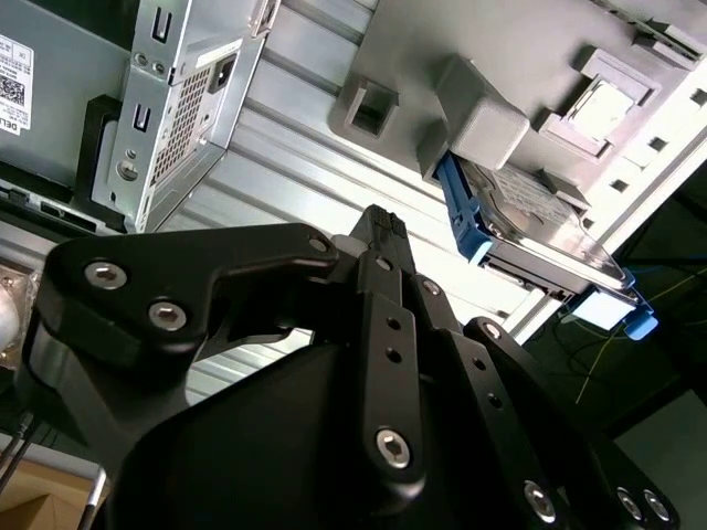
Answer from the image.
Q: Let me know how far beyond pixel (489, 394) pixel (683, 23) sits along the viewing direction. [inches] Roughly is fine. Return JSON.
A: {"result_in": 8}
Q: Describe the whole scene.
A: A black robotic gripper with silver screws reaches over a ridged, light metallic surface. At the upper left is a metal computer-like chassis, and at the right a hard drive with blue plastic parts sits against a grey fixture. Cables and a dark area are visible at the far right, with some cardboard at the lower left.
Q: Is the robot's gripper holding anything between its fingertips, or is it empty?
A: It looks empty.
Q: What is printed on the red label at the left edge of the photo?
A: The label is white, not red; it has a QR-style code.
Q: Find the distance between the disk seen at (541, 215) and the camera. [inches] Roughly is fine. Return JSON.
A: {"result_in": 11}
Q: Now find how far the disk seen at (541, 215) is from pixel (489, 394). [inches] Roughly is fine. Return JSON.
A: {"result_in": 8}
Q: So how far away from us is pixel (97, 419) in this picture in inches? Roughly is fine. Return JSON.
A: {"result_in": 3}
